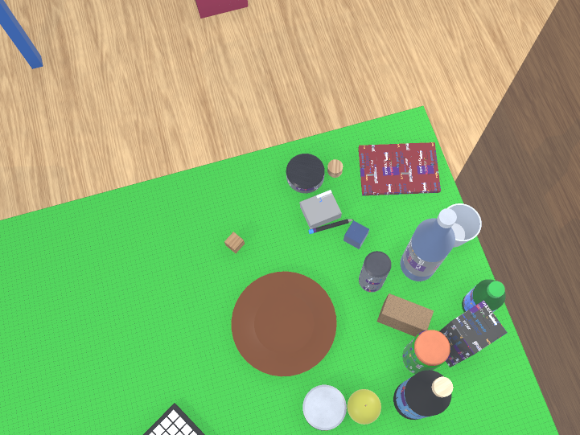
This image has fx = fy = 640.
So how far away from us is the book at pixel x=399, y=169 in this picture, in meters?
1.43 m
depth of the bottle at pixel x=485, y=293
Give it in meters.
1.21 m
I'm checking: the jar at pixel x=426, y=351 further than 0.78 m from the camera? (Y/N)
Y
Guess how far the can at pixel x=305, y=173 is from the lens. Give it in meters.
1.41 m
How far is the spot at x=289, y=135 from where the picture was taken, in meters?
2.44 m
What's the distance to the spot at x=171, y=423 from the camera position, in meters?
1.26 m
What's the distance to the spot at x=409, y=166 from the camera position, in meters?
1.44 m
